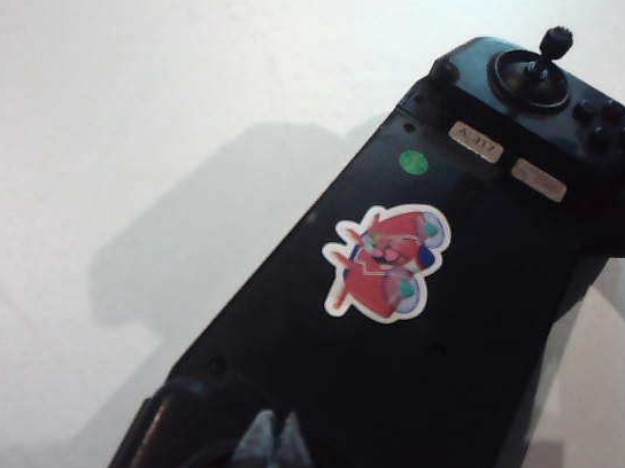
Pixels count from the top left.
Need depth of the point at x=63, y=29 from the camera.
19.5 cm.

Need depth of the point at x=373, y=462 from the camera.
12.4 cm.

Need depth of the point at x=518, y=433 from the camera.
17.1 cm.

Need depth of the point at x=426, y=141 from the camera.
18.1 cm.

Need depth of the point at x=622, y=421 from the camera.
18.2 cm.

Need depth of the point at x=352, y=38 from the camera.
23.1 cm.

